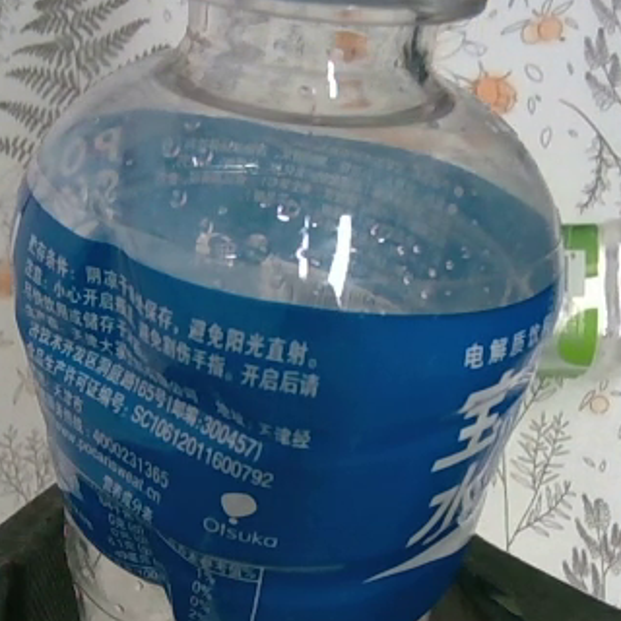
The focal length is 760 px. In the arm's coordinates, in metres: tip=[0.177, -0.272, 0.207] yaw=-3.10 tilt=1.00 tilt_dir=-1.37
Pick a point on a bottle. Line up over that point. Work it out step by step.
Bottle: at (288, 243)
Spot straight below the gripper: (241, 495)
Error right in the image: about 0.026 m
Error up in the image: about 0.023 m
Image right, in the arm's axes = (cos(yaw), sin(yaw)) = (cos(-3.10), sin(-3.10)) = (-0.999, -0.042)
Image up, in the arm's axes = (-sin(yaw), cos(yaw)) = (0.042, -0.999)
Move = error right * image right + error up * image up = 0.026 * (-0.999, -0.042) + 0.023 * (0.042, -0.999) = (-0.025, -0.024) m
New position = tip + move = (0.177, -0.272) + (-0.025, -0.024) = (0.152, -0.296) m
Distance to move = sqrt((-0.025)^2 + (-0.024)^2) = 0.035 m
Lined up to begin with (within 0.02 m)? 0.035 >= 0.02, so no
